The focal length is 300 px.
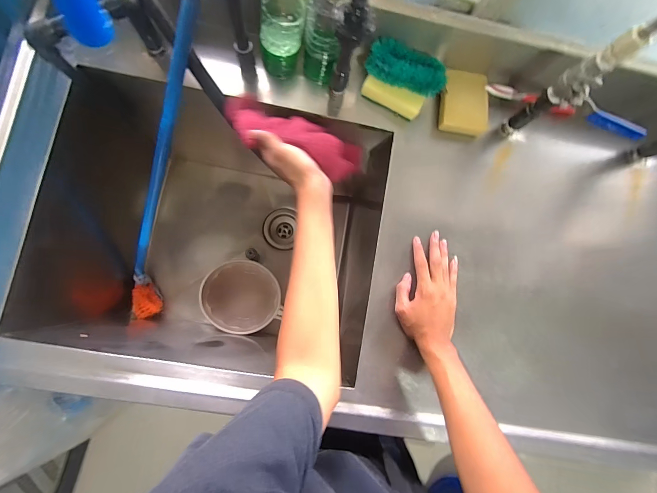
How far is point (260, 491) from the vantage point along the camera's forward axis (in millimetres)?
201

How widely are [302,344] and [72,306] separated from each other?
0.544 m

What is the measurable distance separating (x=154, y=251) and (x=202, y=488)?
0.703 metres

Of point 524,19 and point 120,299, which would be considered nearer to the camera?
point 524,19

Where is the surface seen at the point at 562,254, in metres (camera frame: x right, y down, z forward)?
(0.409, 0.015, 0.539)

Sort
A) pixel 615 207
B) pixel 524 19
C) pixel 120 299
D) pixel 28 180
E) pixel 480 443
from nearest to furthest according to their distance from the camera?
pixel 480 443, pixel 28 180, pixel 524 19, pixel 615 207, pixel 120 299

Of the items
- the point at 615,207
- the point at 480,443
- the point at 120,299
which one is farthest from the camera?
the point at 120,299

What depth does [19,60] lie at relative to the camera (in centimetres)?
45.7

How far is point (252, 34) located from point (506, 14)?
1.338 ft

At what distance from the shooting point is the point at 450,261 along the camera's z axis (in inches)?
19.66

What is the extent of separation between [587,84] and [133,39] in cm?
64.4

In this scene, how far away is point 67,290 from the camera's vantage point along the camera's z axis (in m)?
0.576

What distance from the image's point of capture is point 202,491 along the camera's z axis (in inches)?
7.43

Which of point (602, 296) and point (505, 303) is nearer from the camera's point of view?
point (505, 303)

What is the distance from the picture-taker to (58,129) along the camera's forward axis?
46.5 cm

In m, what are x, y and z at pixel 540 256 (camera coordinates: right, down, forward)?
(0.372, 0.018, 0.540)

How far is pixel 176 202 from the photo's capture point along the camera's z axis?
80.4 cm

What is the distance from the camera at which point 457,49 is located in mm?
508

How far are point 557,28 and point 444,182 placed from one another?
1.014 ft

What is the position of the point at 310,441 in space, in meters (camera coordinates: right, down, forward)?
(-0.016, 0.175, 0.270)

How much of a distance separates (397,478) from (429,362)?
18.4 centimetres

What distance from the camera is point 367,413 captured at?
1.508 feet

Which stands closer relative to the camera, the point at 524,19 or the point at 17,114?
the point at 17,114
